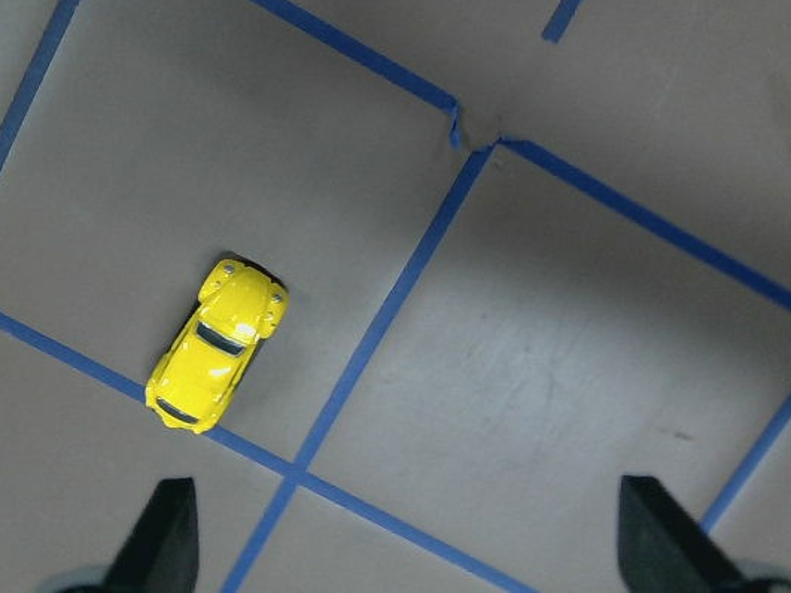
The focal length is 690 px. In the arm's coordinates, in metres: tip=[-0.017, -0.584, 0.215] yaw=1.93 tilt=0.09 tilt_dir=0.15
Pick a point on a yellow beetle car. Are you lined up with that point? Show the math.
Yellow beetle car: at (242, 303)
Spot straight below the gripper: (386, 263)
Error right in the image: about -0.077 m
Error up in the image: about -0.016 m
Image right, in the arm's axes = (cos(yaw), sin(yaw)) = (cos(1.93), sin(1.93)) = (-0.352, 0.936)
Image up, in the arm's axes = (-sin(yaw), cos(yaw)) = (-0.936, -0.352)
Move = error right * image right + error up * image up = -0.077 * (-0.352, 0.936) + (-0.016) * (-0.936, -0.352) = (0.042, -0.066) m
Target = tip + move = (-0.017, -0.584) + (0.042, -0.066) = (0.025, -0.650) m
Distance to move = sqrt(0.042^2 + (-0.066)^2) = 0.078 m
Lined up (within 0.02 m)? 0.078 >= 0.02, so no
